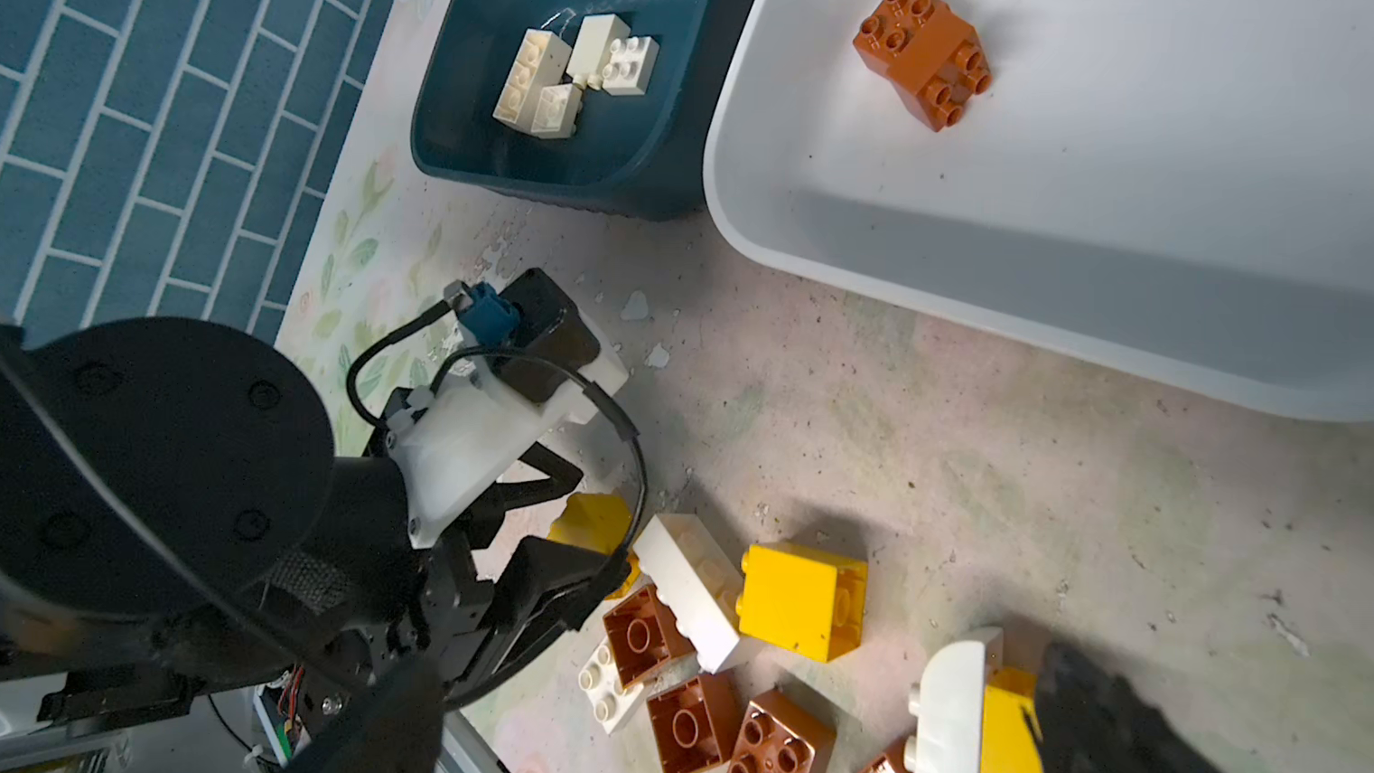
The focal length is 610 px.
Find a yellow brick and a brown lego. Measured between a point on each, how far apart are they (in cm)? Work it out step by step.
Yellow brick: pixel (799, 605), depth ≈ 22.9 cm
Brown lego: pixel (914, 43), depth ≈ 24.9 cm
Gap in the image plane ≈ 21.1 cm
Depth gap = 24.9 − 22.9 = 2.0 cm
Straight-line distance = √(gap in the image plane² + depth gap²) = √(21.1² + 2.0²) = 21.2 cm
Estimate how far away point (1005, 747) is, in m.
0.184
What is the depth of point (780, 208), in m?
0.286
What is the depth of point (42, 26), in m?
0.504
